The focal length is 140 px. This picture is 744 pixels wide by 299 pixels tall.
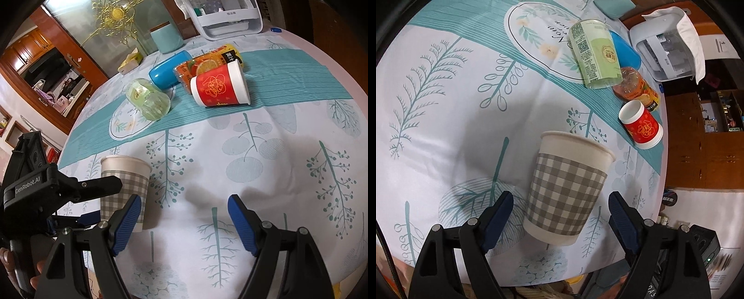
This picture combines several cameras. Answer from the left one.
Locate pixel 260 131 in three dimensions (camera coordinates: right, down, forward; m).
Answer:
(0.101, -0.036, 0.165)

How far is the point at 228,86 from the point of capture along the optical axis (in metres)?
0.159

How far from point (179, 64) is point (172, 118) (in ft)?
0.332

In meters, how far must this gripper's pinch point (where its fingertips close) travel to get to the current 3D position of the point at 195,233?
0.050

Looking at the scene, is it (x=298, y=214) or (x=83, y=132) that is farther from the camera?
(x=83, y=132)

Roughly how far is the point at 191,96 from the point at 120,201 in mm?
219

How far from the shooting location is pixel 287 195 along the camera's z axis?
0.119 metres

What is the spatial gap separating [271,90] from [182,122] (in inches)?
6.57

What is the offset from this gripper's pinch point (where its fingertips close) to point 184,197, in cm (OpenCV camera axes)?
(-0.1, 1.2, 3.8)

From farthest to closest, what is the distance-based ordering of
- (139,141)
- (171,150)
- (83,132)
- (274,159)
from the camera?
1. (83,132)
2. (139,141)
3. (171,150)
4. (274,159)

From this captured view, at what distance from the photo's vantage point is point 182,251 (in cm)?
13.7

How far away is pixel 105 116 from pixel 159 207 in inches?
14.43

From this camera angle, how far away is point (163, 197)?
178mm

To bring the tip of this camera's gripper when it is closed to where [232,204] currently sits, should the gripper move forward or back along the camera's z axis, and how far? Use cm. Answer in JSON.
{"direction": "back", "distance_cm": 2.3}

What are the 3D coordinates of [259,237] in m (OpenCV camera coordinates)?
(0.045, 0.047, 0.065)

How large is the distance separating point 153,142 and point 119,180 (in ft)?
0.380

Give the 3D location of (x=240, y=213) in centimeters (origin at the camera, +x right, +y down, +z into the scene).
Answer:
(4.0, 3.9, 9.0)

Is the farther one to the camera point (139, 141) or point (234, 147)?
point (139, 141)

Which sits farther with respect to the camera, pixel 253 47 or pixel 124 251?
pixel 253 47

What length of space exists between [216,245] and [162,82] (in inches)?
12.25

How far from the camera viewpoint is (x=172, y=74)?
26.4 centimetres

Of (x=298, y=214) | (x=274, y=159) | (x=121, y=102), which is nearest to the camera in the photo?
(x=298, y=214)

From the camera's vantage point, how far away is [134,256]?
6.02 inches

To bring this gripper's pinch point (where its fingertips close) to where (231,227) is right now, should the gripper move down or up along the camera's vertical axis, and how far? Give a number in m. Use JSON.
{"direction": "down", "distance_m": 0.036}

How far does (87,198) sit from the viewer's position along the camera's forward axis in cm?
9.9

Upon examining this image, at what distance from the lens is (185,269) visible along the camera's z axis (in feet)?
0.409

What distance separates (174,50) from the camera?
44.8cm
